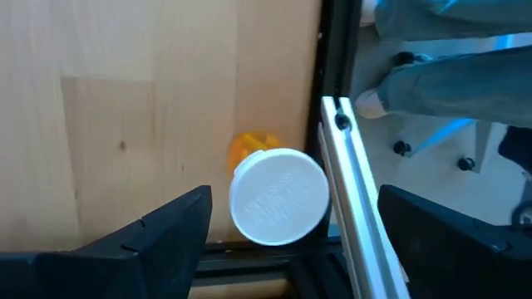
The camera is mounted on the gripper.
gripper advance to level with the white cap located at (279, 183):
0.007 m.
